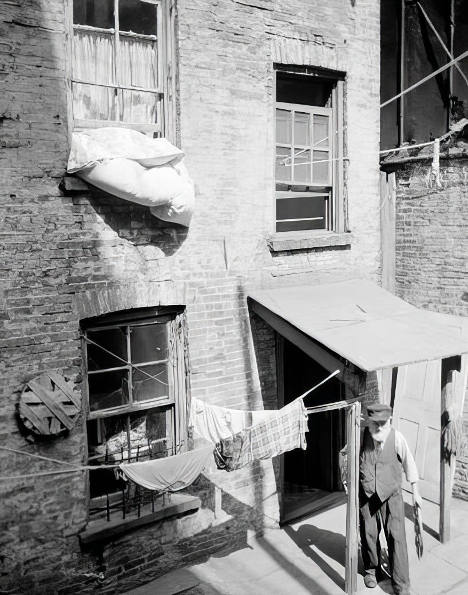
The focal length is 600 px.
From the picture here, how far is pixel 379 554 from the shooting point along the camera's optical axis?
20.6ft

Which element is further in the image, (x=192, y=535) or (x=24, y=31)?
(x=192, y=535)

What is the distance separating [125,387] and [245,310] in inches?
63.7

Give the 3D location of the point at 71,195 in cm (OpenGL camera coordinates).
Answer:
(-152, 95, -566)

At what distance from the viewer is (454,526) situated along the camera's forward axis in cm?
762

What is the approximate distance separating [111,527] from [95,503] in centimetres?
35

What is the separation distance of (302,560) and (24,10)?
6204mm

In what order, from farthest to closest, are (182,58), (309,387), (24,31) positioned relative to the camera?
1. (309,387)
2. (182,58)
3. (24,31)

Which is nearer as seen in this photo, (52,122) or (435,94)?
(52,122)

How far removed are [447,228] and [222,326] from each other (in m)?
3.80

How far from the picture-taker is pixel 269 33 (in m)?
6.91

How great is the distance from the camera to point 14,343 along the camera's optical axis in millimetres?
5375

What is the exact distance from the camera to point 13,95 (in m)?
5.29

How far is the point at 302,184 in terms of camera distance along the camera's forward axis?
759 centimetres

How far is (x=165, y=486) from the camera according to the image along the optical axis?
557 cm

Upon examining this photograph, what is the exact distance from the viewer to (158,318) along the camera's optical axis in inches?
254

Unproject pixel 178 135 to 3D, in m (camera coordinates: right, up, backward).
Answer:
(-0.58, 1.70, -6.36)

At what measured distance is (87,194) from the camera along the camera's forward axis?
18.8 ft

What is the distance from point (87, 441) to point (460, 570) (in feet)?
13.9

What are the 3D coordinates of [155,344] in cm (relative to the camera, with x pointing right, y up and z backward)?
(-84, -50, -649)

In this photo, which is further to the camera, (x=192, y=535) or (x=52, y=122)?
(x=192, y=535)

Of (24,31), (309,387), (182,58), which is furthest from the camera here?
(309,387)

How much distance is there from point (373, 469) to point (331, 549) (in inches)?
61.2
